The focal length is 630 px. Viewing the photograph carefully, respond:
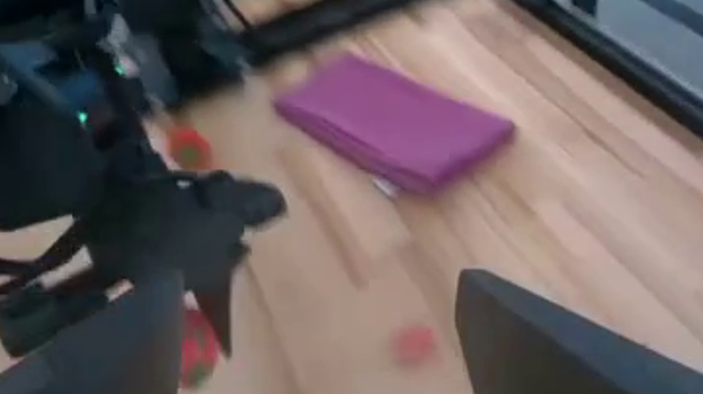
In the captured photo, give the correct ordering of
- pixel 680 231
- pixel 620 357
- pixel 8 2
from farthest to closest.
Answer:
pixel 680 231
pixel 8 2
pixel 620 357

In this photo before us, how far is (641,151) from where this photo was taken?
1.859 ft

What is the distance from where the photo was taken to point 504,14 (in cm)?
72.5

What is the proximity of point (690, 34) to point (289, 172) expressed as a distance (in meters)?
1.743

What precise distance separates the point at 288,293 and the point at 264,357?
0.058 metres

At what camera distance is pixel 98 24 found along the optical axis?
0.283 metres

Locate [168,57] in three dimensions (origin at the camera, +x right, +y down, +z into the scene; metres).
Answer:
(-0.207, -0.157, 0.690)

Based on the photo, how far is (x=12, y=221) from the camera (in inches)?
10.15

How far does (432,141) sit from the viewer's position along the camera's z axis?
0.581 metres

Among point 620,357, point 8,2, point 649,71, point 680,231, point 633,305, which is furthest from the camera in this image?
point 649,71

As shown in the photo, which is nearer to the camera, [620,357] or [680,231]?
[620,357]

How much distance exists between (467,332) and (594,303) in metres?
0.408

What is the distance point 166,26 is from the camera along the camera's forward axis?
0.662 meters

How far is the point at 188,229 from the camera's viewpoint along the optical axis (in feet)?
0.994

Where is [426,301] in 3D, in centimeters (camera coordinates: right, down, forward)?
(5.5, 8.0, 49.9)

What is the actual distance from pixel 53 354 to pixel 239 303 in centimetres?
46.3

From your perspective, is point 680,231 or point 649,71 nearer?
point 680,231

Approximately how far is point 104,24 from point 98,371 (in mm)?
257

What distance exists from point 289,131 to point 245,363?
259 mm

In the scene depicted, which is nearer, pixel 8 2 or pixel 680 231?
pixel 8 2

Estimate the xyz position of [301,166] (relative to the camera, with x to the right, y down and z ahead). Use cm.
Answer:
(-5.0, -3.0, 61.7)

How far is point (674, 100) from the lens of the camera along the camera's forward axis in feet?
1.910

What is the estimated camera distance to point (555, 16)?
27.12 inches
